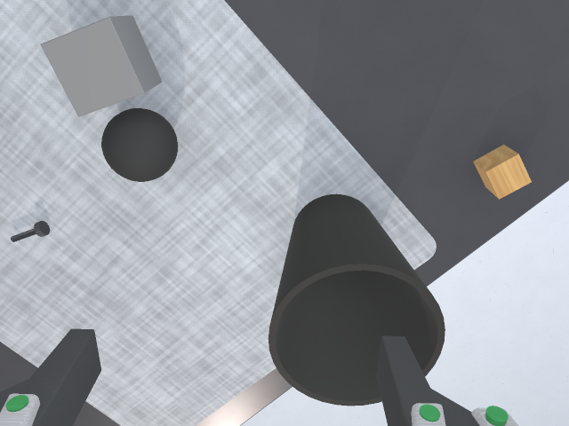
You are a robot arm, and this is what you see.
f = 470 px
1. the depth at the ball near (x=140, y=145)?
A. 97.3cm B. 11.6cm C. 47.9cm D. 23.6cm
D
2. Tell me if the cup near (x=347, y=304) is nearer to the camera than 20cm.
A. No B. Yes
A
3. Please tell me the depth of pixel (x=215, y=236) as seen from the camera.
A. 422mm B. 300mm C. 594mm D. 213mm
B
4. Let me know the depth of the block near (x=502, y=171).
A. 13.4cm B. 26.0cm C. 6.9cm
B
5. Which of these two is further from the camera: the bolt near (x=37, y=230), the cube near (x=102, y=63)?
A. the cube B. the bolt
B
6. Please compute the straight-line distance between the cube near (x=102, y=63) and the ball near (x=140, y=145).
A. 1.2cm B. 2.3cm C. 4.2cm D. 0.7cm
C
